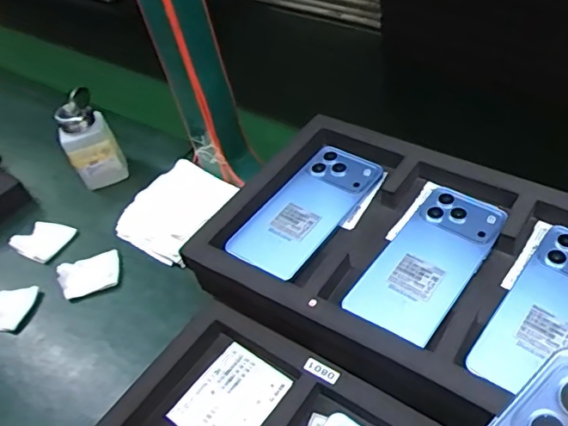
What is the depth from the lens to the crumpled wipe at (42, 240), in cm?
57.8
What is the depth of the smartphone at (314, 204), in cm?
48.9
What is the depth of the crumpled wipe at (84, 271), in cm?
54.1
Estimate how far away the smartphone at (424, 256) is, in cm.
43.7
